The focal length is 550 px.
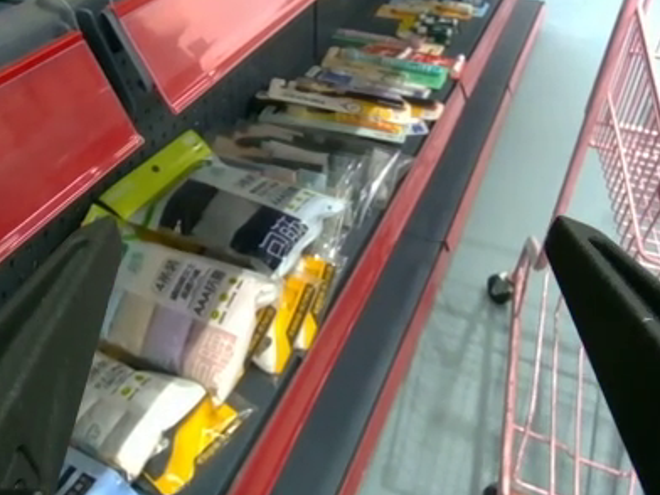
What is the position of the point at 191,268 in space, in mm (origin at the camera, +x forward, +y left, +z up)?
(551, 137, -21)

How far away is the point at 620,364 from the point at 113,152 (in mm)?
153

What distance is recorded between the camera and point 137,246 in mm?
580

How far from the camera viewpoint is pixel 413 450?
40.65 inches

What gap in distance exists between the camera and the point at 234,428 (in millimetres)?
518

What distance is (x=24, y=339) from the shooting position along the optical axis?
86 millimetres

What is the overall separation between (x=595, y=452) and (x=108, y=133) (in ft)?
3.69

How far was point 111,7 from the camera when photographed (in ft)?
0.58

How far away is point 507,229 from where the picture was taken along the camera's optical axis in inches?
57.30

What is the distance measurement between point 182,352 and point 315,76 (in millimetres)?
679

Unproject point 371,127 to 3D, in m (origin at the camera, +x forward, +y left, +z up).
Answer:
(0.871, -0.065, 0.185)

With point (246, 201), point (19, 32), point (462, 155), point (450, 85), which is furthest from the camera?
point (462, 155)

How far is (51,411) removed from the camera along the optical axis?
89mm

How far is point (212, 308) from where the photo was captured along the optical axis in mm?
523

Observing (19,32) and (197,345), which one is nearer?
(19,32)

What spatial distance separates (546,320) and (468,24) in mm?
666

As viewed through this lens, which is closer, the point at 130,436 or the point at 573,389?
the point at 130,436

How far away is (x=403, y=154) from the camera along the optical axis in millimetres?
857

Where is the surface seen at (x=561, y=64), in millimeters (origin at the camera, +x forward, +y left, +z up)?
(2093, -847, 666)

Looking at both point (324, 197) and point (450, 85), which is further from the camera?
point (450, 85)

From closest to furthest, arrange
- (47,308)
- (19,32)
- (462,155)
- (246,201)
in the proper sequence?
(47,308) → (19,32) → (246,201) → (462,155)

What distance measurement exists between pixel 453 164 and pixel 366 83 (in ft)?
1.55

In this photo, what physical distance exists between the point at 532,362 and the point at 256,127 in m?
0.76
